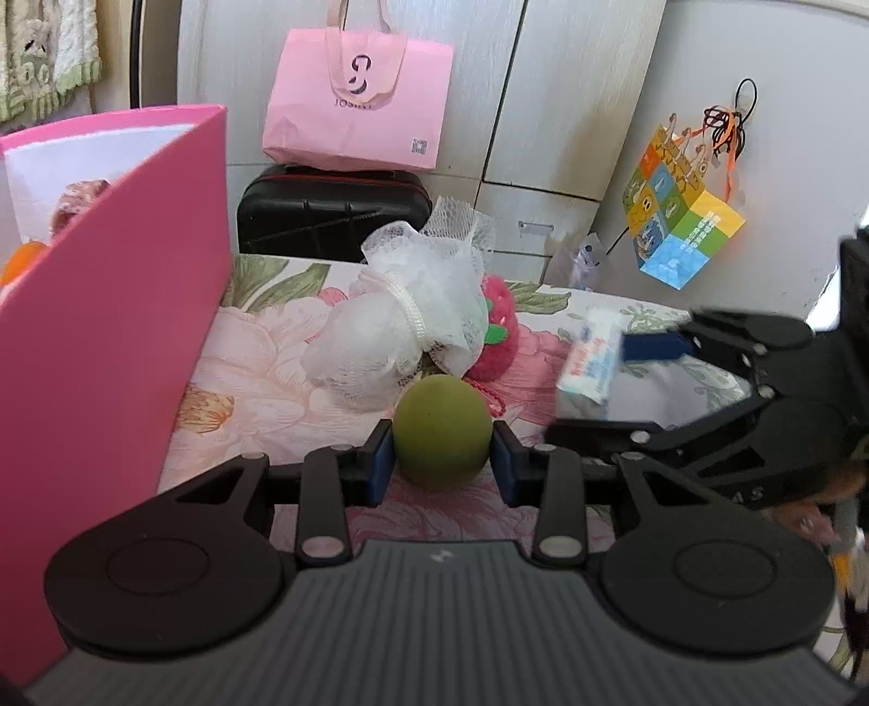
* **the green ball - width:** 3.3 centimetres
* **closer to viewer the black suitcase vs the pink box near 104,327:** The pink box
